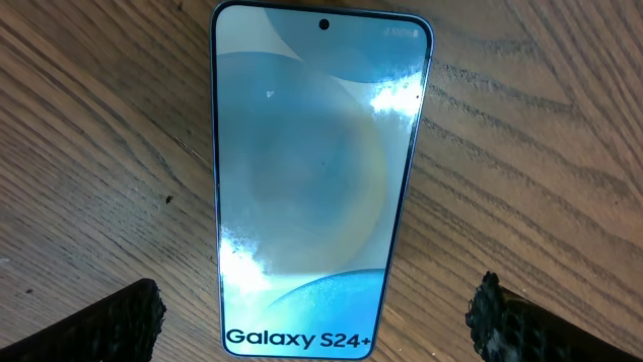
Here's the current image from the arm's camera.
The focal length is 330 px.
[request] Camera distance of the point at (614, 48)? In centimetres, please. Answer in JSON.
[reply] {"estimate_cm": 12.2}
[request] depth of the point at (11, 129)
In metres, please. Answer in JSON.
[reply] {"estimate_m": 0.126}
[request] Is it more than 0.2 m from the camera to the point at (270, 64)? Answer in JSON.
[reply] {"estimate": false}
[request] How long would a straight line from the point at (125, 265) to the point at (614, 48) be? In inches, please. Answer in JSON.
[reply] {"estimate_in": 8.6}
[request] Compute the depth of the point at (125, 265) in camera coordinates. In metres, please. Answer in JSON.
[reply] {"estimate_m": 0.150}
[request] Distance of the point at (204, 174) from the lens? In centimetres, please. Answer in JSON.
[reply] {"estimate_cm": 13.5}
